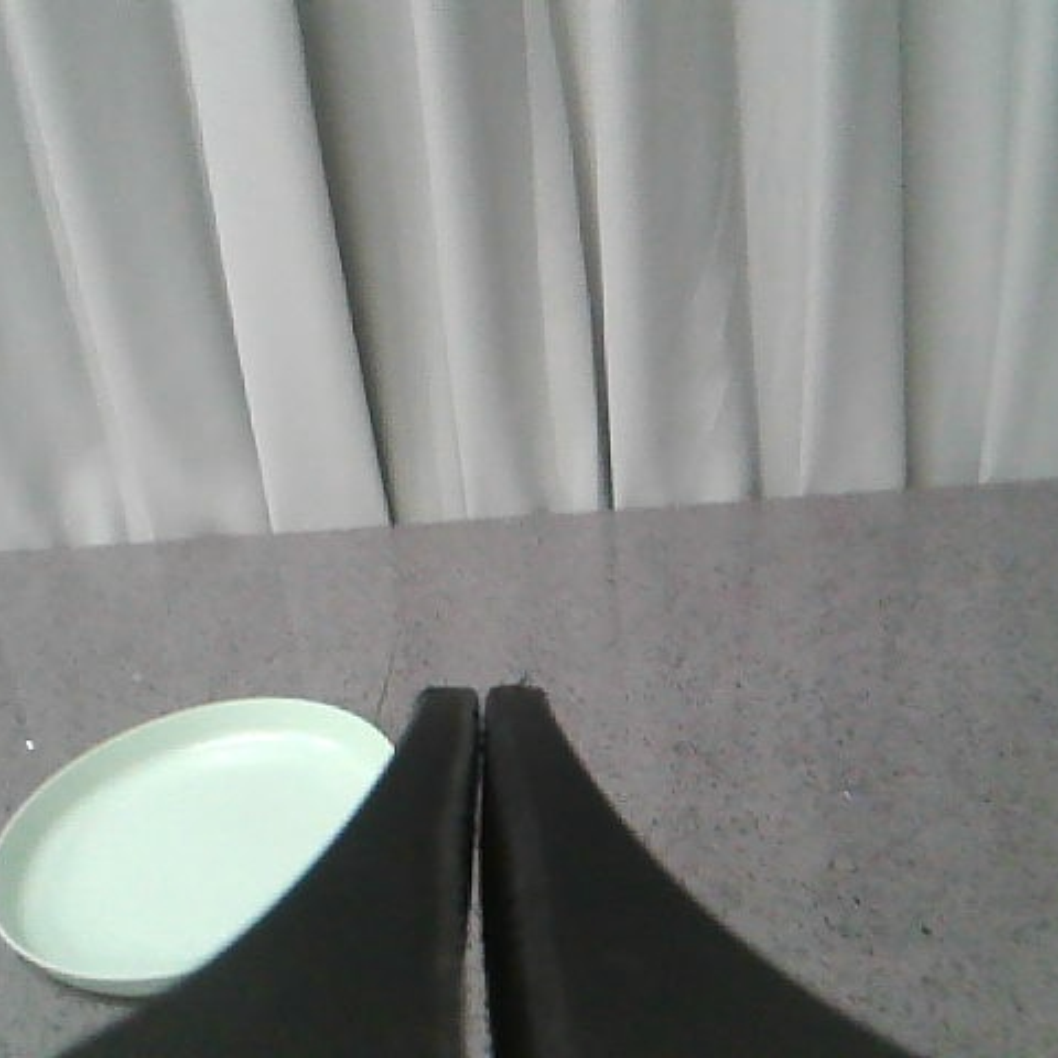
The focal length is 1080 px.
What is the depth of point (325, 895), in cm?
7.5
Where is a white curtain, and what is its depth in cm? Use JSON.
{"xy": [486, 243], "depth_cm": 77.2}
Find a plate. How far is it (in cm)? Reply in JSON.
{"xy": [166, 847], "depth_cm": 49.0}
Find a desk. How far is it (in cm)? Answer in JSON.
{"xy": [882, 728], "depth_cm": 52.4}
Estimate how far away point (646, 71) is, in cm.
71.3
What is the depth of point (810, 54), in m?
0.70
